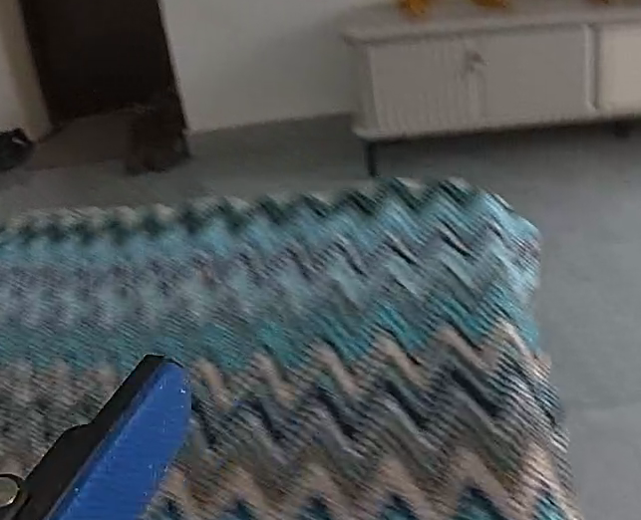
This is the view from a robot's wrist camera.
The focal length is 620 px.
At what distance from the camera does the spot at [418, 93] appear?
a: 152.8 centimeters b: 263.2 centimeters
=> a
What's the camera's distance to the spot at [74, 495]?
a: 8.3 centimeters b: 12.1 centimeters
=> a
what is distance of the spot at [186, 208] to the camera
a: 460.0 centimeters b: 238.4 centimeters c: 123.6 centimeters d: 64.0 centimeters
=> d
Is it the case that the spot at [141, 44] is closer to the camera than the spot at [542, 333]?
a: Yes b: No
=> b
Estimate depth: the spot at [163, 234].
a: 31.9 centimeters b: 16.7 centimeters c: 8.7 centimeters d: 61.2 centimeters
=> d
Say the depth of the spot at [344, 414].
a: 21.9 centimeters b: 37.6 centimeters
=> b
